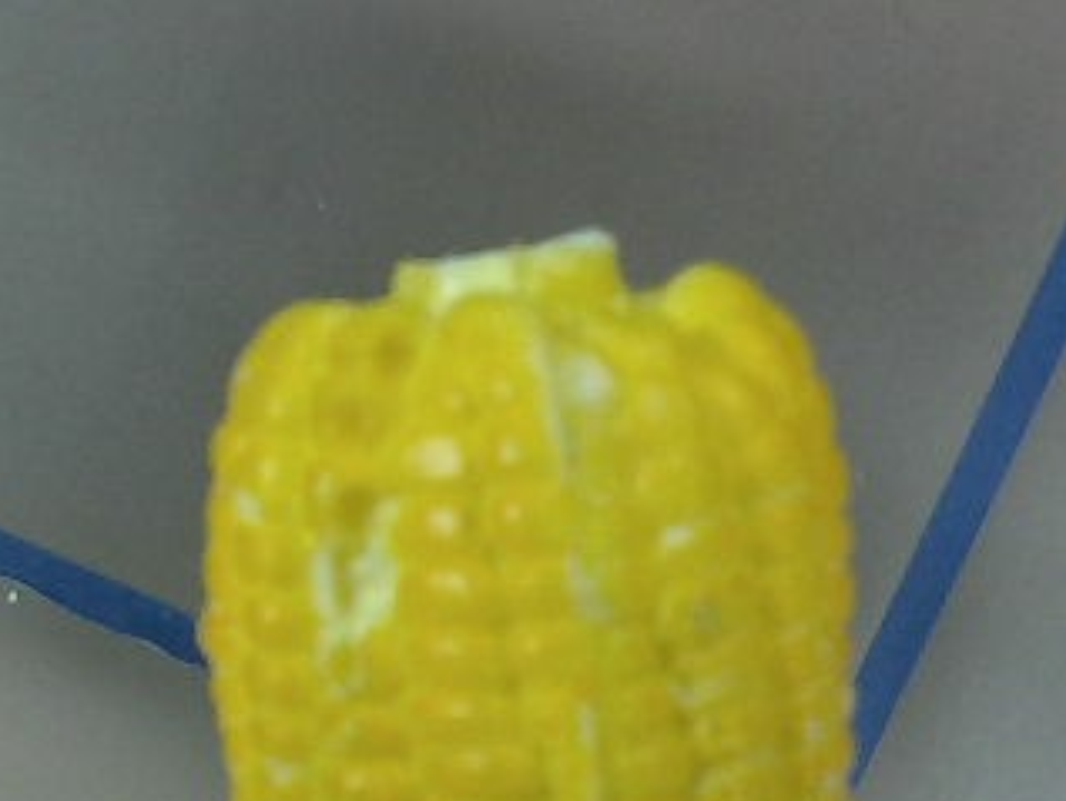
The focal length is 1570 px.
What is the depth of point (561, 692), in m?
0.117
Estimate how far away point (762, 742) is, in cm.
12.2
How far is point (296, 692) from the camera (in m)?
0.123
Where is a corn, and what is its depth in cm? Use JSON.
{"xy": [527, 584], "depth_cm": 11.6}
